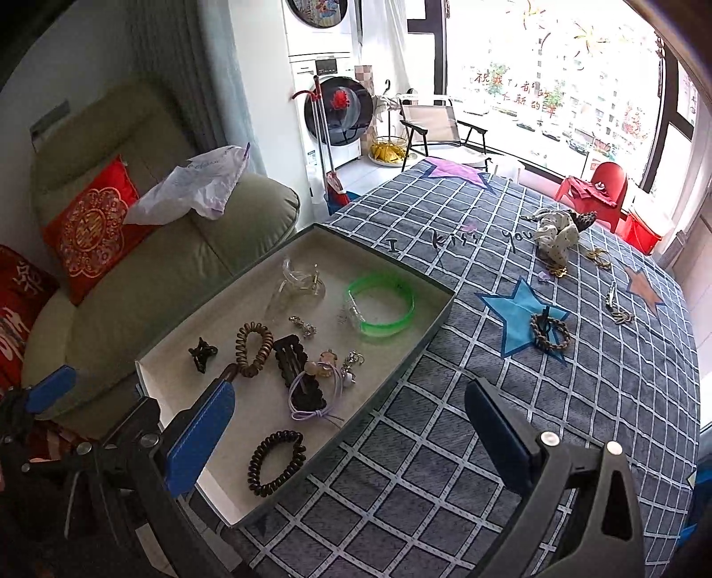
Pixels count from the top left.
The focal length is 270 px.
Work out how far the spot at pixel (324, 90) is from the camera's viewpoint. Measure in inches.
49.5 inches
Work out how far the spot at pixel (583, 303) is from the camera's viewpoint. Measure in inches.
10.9 inches
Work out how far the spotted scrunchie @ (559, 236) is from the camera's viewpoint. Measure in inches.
11.9 inches
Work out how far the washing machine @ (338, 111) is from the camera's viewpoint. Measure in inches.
57.8 inches
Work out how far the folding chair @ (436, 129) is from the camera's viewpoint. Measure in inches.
55.2 inches
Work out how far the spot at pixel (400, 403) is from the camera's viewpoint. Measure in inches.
9.0 inches
